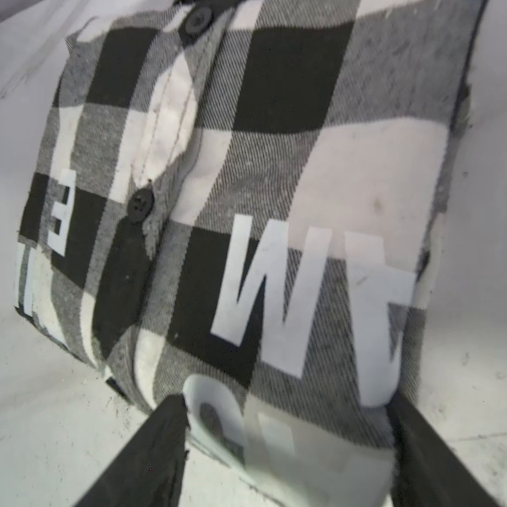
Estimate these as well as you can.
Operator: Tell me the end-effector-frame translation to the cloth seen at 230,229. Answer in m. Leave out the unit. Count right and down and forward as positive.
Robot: (-0.017, -0.026, 0.051)
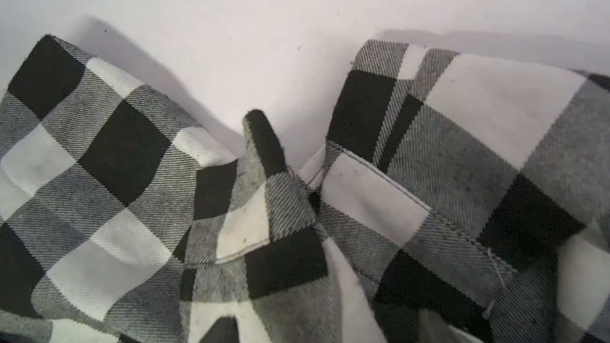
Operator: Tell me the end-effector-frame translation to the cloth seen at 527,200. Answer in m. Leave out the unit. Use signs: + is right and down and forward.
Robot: (0.069, -0.021, 0.029)
